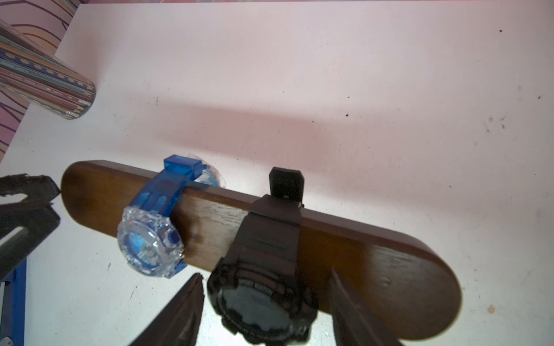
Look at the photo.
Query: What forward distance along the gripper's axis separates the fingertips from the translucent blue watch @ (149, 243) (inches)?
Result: ~0.5 inches
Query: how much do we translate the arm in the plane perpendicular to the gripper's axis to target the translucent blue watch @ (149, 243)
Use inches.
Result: Left by 2.5 inches and up by 0.4 inches
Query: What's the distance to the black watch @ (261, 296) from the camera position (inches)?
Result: ~3.0 inches
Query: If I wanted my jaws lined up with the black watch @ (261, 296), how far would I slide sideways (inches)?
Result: Left by 0.1 inches
